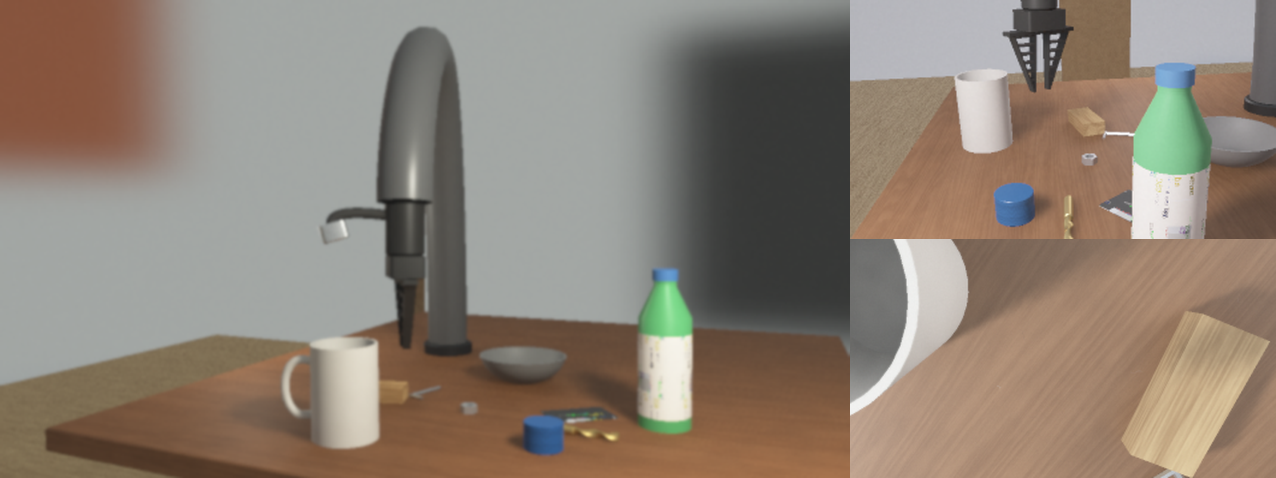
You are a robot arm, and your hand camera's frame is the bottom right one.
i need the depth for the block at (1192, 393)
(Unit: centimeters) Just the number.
22.0
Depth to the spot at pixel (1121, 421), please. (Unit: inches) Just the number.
9.5
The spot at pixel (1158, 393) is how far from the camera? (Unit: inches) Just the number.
8.8
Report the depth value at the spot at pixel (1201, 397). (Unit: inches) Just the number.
8.7
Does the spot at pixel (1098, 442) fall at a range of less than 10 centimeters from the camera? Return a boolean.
false
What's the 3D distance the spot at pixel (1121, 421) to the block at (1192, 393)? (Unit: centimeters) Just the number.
4.4
